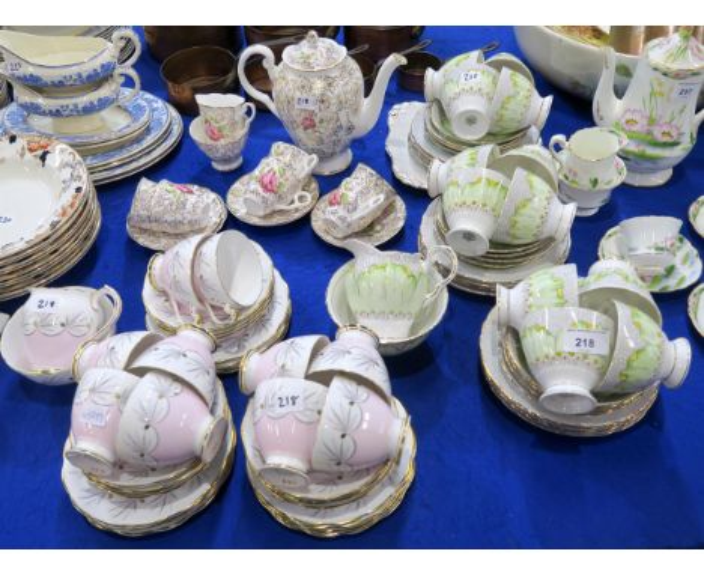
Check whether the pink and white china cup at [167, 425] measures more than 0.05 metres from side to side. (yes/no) Yes.
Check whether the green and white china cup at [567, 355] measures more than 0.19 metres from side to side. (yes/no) No.
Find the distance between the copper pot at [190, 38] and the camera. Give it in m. Approx. 1.379 metres.
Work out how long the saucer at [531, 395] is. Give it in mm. Approx. 149 millimetres.
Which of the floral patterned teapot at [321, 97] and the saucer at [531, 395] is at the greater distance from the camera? The floral patterned teapot.
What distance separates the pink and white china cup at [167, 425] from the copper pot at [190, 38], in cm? Approx. 76.4 centimetres.
